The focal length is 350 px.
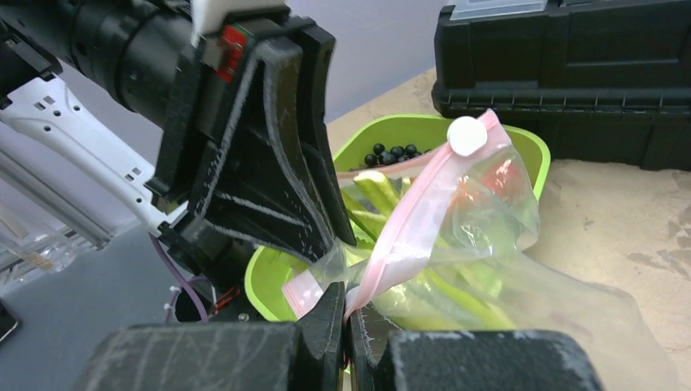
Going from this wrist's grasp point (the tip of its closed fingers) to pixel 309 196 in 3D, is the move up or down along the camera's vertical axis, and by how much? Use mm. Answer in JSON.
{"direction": "up", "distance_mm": 38}

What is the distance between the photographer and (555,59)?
1.272 ft

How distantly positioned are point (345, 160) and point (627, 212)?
0.365m

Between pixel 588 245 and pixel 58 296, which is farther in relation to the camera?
pixel 58 296

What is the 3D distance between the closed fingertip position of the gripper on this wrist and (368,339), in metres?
0.065

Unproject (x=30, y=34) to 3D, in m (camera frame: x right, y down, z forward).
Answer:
(-0.146, -0.075, 0.159)

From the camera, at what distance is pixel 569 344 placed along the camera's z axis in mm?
33

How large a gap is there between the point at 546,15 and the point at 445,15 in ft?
0.391

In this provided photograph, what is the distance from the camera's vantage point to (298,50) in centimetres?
13.8

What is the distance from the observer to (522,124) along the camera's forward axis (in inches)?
17.82

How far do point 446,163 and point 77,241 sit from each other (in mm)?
801

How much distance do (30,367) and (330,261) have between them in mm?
645

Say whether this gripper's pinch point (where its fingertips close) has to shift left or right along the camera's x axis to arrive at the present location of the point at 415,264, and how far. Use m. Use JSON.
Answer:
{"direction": "right", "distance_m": 0.023}

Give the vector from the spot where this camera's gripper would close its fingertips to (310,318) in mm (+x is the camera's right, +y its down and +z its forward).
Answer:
(-9, -4, -50)

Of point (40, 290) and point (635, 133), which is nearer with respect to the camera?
point (635, 133)

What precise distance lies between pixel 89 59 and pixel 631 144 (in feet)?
1.735

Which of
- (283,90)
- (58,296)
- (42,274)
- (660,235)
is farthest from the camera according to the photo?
(42,274)

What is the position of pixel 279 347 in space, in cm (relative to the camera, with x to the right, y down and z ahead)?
(-0.7, 1.4, 3.3)

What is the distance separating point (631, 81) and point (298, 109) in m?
0.383

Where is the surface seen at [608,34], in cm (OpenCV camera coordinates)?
(25.9, -16.7, 35.3)

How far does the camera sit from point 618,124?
1.320 feet

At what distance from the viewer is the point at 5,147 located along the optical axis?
563mm

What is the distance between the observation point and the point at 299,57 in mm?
140

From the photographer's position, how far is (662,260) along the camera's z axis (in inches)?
14.43

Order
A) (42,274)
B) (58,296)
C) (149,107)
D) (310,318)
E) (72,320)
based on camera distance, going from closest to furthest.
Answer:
(310,318) < (149,107) < (72,320) < (58,296) < (42,274)

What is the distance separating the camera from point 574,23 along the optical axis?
35.9 cm
